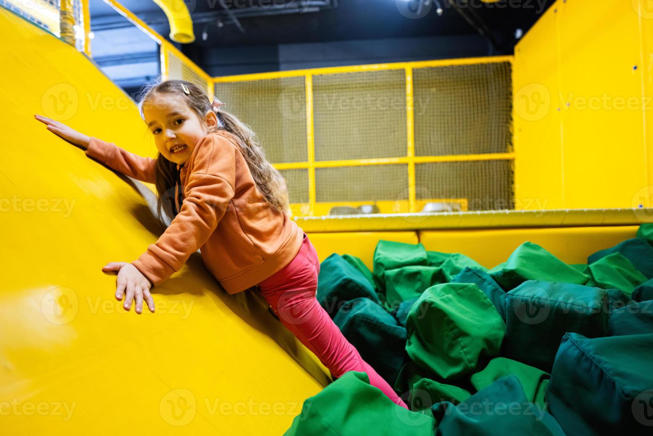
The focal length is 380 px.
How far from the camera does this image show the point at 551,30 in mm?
3518

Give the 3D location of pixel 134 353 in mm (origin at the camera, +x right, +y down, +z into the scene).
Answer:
(-305, 215, 603)

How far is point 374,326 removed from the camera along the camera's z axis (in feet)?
3.83

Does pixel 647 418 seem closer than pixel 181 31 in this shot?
Yes

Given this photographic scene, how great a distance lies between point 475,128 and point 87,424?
15.6 feet

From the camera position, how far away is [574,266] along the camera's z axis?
1613mm

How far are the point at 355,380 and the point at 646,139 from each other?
2.78 metres

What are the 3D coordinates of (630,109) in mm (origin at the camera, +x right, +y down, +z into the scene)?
(2025, -725, 2535)

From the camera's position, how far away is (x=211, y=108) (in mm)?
1049

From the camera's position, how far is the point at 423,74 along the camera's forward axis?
4.54 m

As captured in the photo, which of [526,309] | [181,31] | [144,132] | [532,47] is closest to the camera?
[526,309]

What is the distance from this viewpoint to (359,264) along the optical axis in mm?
1646

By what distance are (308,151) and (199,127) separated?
375 cm

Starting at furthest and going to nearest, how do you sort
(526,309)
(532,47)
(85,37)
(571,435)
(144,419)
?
(532,47) > (85,37) > (526,309) > (571,435) > (144,419)

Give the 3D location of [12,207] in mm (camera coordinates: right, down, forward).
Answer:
(-523, -17, 633)

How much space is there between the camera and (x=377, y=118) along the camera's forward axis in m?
4.66

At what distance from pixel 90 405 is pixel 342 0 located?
4920 mm

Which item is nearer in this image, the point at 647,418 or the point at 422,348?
the point at 647,418

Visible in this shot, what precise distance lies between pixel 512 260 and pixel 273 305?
831 millimetres

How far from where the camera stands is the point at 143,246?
88 cm

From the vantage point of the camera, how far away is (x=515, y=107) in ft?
14.3

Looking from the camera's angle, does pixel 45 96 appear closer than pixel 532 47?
Yes

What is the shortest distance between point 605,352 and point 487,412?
0.25 metres
